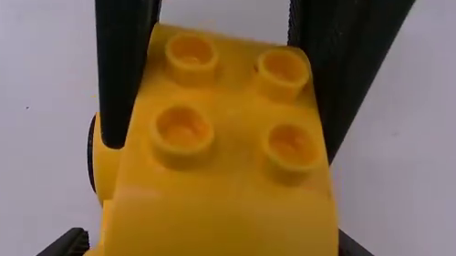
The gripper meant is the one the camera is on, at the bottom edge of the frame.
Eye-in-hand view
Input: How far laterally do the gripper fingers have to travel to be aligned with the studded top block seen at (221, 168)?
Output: 0.3 cm right.
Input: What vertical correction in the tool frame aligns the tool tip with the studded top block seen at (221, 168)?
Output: 4.3 cm up.
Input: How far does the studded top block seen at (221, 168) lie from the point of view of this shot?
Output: 5.3 cm.
